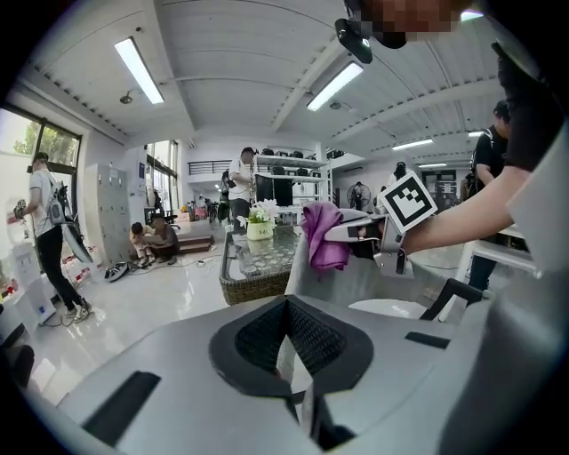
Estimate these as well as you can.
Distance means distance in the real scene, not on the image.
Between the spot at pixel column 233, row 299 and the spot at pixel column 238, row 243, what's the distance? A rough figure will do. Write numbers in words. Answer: Thirty-five centimetres.
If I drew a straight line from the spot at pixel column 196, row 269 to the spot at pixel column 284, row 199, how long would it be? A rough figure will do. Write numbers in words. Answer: One hundred seventy-seven centimetres.
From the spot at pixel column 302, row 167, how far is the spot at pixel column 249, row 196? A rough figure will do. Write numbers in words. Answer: Two hundred twenty-six centimetres.
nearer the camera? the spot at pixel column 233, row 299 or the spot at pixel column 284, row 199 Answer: The spot at pixel column 233, row 299.
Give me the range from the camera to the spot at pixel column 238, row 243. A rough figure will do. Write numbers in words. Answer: Sixty-one centimetres.
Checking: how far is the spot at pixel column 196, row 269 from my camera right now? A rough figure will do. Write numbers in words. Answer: One hundred seventy-two centimetres.
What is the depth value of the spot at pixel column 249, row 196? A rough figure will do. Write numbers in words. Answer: One hundred ninety-eight centimetres.
